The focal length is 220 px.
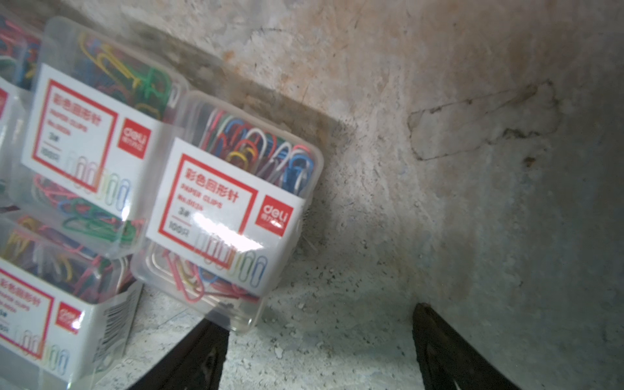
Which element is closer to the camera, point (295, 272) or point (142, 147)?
point (142, 147)

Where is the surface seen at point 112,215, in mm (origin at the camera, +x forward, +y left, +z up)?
(80, 75, -8)

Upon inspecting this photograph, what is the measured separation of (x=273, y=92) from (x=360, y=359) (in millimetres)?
121

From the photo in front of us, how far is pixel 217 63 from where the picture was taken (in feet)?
0.311

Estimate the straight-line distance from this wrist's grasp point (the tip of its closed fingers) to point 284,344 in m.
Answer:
0.027

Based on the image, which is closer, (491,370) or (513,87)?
(491,370)

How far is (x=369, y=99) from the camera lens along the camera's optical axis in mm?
91

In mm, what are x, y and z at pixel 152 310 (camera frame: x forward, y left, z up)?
(113, 85, -56)

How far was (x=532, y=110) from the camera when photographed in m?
0.086

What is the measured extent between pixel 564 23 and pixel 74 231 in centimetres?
20.3

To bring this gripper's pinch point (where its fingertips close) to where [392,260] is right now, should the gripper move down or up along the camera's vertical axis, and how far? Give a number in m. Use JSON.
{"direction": "up", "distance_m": 0.023}

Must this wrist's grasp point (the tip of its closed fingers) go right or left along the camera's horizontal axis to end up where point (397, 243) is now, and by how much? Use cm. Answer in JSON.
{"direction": "right", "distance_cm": 3.5}

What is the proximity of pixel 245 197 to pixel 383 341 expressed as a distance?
0.289 ft

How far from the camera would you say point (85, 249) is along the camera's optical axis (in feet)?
0.287

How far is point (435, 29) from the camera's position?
8.6 centimetres

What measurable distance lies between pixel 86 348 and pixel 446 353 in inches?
5.44

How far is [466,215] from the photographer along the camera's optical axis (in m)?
0.092

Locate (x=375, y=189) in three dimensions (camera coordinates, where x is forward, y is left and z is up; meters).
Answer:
(0.095, -0.025, 0.001)

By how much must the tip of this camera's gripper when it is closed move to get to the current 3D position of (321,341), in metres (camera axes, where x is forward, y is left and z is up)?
(0.009, -0.001, -0.015)

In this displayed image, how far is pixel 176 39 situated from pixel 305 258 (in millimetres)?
107

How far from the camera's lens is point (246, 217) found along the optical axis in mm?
74

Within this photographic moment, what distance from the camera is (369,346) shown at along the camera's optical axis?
0.337 feet

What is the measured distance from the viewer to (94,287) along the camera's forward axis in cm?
8.7

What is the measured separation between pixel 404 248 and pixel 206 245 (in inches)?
3.14

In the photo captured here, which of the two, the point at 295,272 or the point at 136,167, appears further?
the point at 295,272
